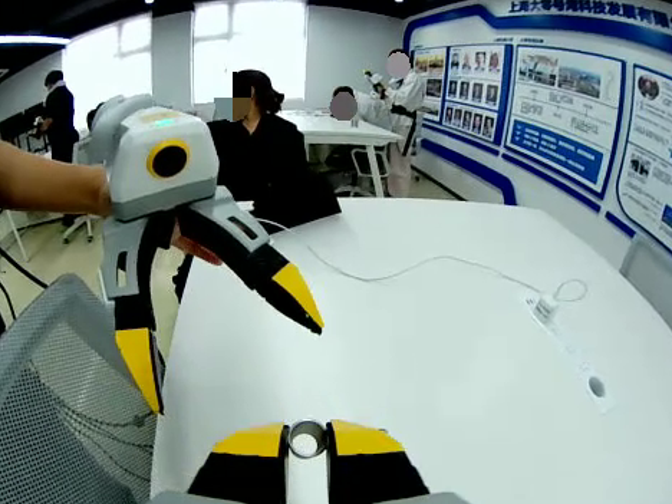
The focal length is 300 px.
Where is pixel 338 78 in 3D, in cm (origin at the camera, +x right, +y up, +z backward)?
(8.3, 261.2, -401.1)

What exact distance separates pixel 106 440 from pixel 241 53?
4675 mm

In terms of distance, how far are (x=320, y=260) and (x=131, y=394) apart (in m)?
0.375

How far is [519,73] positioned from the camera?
2017 millimetres

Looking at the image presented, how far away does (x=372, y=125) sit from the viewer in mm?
2619

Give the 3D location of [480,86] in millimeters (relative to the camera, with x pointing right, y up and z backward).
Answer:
(1534, 1754, -2580)

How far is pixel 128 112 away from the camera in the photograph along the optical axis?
14.7cm

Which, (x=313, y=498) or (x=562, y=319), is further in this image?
(x=562, y=319)

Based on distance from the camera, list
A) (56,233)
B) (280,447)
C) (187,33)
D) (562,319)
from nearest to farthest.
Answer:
(280,447), (562,319), (56,233), (187,33)

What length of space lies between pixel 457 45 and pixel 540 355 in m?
3.683

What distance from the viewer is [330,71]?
394.1cm

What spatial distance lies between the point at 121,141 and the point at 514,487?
0.440 meters

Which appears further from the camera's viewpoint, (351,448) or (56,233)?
(56,233)

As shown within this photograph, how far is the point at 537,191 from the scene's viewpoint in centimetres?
213.9

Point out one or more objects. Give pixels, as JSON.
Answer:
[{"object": "spring", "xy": [308, 437]}]

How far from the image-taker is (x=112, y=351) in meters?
0.249

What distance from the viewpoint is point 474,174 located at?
2987 millimetres

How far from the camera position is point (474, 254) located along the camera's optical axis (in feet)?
2.007
